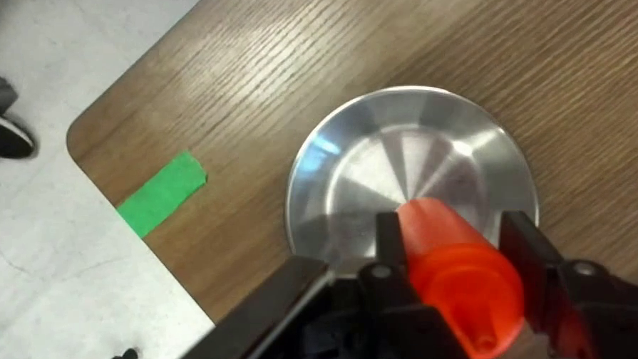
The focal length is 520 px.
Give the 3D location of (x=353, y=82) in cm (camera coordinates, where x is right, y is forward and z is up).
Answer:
(2.1, 30.6, 5.6)

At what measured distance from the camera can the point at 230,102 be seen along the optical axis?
0.320m

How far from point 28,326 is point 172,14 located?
725 millimetres

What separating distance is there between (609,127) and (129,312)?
1.053 metres

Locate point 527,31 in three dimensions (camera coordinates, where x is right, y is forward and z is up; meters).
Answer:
(0.117, 0.286, 0.083)

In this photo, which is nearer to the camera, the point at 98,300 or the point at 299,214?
the point at 299,214

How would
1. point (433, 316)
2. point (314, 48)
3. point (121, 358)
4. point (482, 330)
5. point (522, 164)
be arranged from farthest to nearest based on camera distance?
point (121, 358), point (314, 48), point (522, 164), point (482, 330), point (433, 316)

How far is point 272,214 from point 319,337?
209mm

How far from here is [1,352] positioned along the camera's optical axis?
118.0 centimetres

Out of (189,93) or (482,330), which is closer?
(482,330)

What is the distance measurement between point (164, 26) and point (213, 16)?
0.777 metres

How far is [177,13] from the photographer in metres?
1.024

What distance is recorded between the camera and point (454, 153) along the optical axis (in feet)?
0.970

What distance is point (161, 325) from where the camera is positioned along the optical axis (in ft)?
3.660

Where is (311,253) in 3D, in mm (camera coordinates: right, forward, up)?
(-4, 307, -43)

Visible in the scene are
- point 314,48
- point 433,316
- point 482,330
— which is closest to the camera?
point 433,316

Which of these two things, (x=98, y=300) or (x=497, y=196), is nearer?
(x=497, y=196)

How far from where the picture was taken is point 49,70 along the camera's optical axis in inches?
42.79

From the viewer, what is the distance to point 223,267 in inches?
13.04

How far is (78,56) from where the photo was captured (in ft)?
3.517

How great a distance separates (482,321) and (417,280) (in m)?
0.020

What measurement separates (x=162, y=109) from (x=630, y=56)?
0.272 meters

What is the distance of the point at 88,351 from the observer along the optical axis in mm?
1146
